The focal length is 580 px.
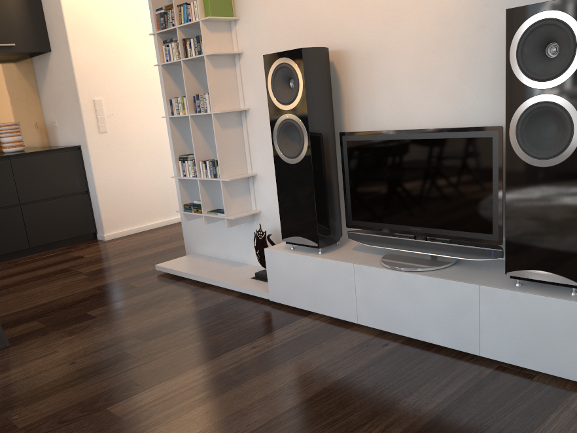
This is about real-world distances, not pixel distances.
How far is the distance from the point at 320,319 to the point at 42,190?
329 centimetres

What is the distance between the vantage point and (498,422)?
1.90m

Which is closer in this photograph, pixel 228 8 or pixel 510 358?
pixel 510 358

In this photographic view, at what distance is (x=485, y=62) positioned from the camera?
2465mm

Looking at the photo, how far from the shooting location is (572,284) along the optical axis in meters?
2.04

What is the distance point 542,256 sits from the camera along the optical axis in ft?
6.91

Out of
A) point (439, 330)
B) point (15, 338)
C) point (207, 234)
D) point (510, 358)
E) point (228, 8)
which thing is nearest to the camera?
point (510, 358)

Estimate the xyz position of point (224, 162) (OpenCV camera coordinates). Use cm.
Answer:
(-39, -33, 357)

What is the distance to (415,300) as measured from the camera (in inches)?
99.1

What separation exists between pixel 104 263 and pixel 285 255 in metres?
2.10

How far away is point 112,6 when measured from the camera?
5.35 metres

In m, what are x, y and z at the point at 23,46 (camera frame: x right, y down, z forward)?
(-2.33, -1.48, 5.19)

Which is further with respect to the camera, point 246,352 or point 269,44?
point 269,44

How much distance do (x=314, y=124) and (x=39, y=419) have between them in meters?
1.77

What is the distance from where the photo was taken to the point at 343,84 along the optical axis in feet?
9.92

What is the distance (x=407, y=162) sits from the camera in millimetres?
2608

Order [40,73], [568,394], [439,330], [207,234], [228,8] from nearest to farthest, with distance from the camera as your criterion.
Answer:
[568,394] → [439,330] → [228,8] → [207,234] → [40,73]

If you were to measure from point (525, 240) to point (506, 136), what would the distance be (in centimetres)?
39

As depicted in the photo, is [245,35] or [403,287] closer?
[403,287]

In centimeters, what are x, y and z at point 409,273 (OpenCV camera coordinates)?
(53, 25, 251)

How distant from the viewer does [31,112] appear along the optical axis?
18.8ft

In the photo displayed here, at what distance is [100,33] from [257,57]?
8.13 ft

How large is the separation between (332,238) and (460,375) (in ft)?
3.28
